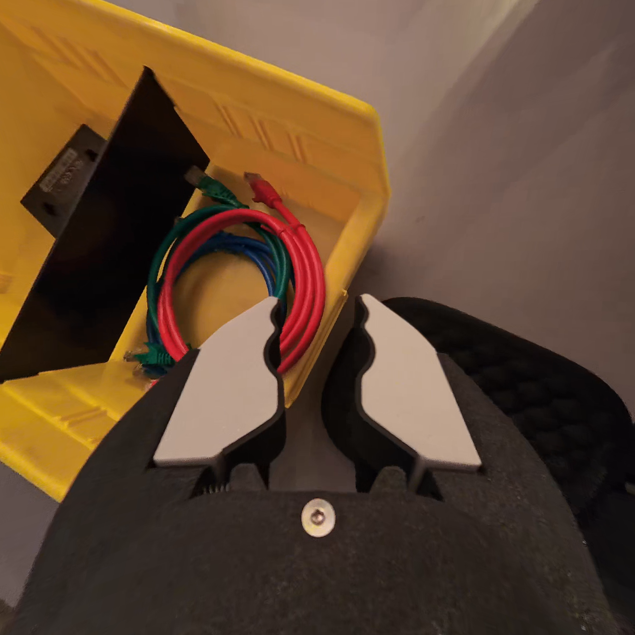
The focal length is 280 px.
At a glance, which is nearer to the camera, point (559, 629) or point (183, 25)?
point (559, 629)

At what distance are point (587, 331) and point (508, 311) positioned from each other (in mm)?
50

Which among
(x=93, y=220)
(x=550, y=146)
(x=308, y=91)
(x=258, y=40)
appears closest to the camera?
(x=308, y=91)

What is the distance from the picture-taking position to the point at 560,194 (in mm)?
195

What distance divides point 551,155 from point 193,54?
232 millimetres

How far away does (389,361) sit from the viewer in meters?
0.089

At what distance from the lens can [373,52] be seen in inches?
8.79

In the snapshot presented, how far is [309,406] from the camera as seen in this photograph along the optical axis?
21.6 cm

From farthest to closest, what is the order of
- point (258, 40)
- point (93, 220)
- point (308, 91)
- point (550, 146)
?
point (258, 40) > point (550, 146) > point (93, 220) > point (308, 91)

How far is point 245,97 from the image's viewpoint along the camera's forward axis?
144 millimetres

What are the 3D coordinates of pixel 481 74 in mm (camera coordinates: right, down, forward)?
(122, -179, 209)

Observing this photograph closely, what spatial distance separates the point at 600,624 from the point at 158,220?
0.858 ft

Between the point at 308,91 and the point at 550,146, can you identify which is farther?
the point at 550,146

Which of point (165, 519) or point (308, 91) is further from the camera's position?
point (308, 91)

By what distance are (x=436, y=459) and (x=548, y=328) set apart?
0.187m

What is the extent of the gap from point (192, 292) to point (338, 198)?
0.450 ft

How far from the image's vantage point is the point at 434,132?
8.35 inches

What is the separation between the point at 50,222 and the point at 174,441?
10.38 inches

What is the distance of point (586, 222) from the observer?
0.191m

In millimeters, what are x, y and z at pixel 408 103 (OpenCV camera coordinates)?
(70, -163, 217)

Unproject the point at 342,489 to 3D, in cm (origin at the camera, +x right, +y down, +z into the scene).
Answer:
(1.9, 12.7, 20.8)

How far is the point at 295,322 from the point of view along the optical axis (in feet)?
0.533

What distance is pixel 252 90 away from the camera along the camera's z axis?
138 millimetres
